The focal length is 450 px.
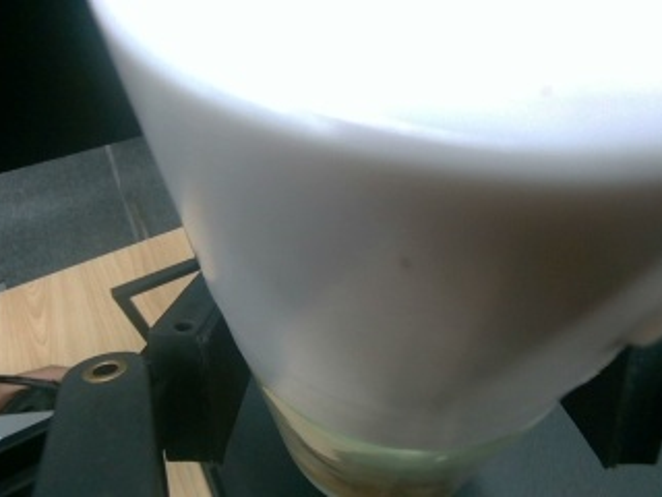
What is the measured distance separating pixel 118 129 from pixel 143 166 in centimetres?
17.4

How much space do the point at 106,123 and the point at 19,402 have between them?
142.9 cm

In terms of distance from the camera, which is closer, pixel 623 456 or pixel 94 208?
pixel 623 456

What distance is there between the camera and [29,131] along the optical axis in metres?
1.412

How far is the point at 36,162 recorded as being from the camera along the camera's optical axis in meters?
1.469

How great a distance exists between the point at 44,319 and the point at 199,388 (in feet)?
1.791

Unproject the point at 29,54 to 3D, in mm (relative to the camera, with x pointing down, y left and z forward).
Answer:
(-555, 861, 1323)

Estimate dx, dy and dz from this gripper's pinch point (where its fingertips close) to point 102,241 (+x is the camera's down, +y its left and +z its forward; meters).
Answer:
(-0.028, 0.699, 1.270)

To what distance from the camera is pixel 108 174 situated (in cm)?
157.2

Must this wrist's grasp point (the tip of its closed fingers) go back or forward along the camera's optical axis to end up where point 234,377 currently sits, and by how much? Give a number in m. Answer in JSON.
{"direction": "back", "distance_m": 0.028}

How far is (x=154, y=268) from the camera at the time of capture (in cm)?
57.1

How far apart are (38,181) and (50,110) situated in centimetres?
26.3

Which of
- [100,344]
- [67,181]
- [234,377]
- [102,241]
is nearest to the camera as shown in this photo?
[234,377]

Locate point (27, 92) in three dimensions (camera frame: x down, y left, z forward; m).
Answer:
(-0.460, 0.889, 1.358)

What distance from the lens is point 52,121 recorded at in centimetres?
144.3

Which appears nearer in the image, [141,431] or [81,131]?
[141,431]

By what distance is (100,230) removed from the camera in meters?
1.406

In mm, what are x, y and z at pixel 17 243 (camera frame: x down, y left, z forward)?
(-15, 933, 1381)

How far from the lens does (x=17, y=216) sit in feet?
4.766

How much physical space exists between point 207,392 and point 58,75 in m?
1.646

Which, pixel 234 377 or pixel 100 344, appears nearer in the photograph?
pixel 234 377

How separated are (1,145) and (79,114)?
242 mm

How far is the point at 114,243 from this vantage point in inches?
54.03

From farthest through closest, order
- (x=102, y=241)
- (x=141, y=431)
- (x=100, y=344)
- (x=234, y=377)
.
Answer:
(x=102, y=241)
(x=100, y=344)
(x=234, y=377)
(x=141, y=431)

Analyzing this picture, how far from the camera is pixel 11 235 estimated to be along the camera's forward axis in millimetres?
1402

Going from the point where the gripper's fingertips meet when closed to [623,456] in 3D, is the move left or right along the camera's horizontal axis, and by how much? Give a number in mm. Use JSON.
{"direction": "right", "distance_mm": 35}

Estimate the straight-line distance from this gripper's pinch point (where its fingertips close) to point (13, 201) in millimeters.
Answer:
1733
